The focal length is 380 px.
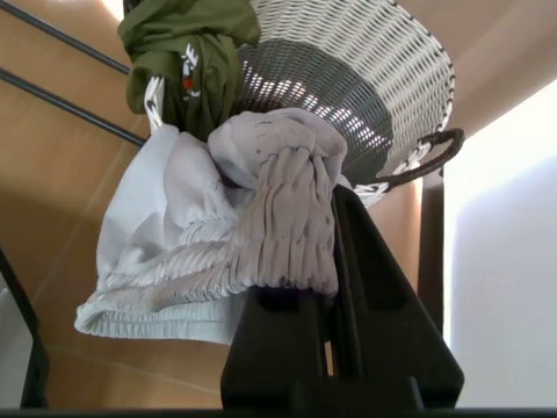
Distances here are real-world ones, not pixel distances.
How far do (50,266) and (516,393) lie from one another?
35.28 inches

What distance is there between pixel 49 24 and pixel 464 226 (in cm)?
110.1

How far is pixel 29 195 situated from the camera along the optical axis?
2.353 ft

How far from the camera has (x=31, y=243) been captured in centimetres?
69.6

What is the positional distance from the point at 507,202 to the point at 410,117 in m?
0.384

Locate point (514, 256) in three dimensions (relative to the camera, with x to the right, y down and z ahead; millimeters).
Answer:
(511, 102, 795)

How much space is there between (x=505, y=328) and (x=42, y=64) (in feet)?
3.675

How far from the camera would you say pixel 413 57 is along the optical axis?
2.101 ft

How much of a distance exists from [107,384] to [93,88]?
61.3cm

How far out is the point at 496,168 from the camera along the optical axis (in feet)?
3.015

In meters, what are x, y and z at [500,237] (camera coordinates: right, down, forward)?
(0.512, 0.066, 0.849)

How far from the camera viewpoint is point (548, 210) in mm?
756

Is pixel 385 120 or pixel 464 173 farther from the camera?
pixel 464 173

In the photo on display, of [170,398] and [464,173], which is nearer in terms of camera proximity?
[170,398]

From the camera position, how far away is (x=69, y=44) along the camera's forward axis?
0.852 m

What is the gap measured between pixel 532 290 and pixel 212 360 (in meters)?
0.651

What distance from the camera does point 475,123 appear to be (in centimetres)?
96.3

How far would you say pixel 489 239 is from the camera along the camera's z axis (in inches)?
34.47

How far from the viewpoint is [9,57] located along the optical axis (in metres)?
0.788

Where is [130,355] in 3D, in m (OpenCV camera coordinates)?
(-0.275, 0.274, 0.705)
